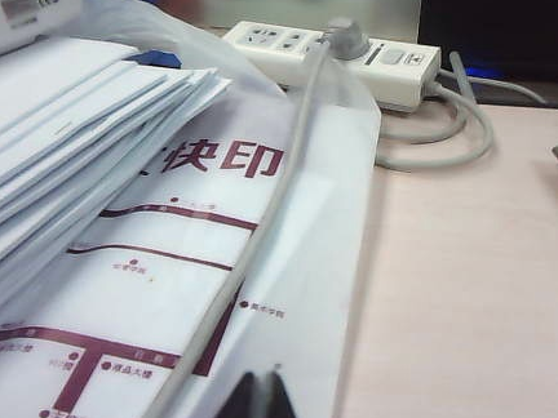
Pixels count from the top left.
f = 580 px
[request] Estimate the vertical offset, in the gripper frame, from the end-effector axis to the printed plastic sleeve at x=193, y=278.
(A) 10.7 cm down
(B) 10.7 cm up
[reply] A
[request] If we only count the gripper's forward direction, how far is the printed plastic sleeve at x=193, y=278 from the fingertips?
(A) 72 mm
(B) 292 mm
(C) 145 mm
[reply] C
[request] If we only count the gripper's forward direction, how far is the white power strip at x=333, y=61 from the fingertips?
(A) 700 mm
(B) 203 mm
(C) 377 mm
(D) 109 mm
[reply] C
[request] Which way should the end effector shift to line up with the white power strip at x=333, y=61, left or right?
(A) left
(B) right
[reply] B
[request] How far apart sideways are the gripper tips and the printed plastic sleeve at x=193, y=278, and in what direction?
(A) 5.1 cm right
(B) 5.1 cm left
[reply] B
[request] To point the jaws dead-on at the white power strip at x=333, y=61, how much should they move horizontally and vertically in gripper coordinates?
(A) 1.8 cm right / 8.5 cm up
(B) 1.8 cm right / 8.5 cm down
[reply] B
